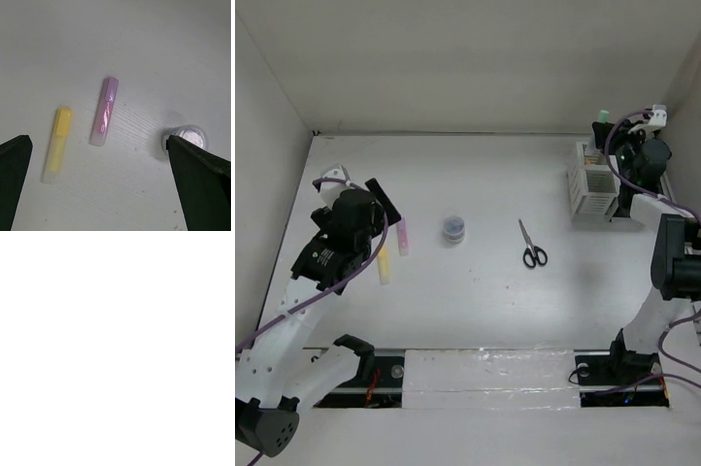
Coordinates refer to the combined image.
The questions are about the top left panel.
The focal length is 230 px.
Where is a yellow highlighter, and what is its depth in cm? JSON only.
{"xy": [58, 143], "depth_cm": 35.4}
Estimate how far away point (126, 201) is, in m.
0.380
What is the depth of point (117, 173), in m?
0.383
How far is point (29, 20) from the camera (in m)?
0.381
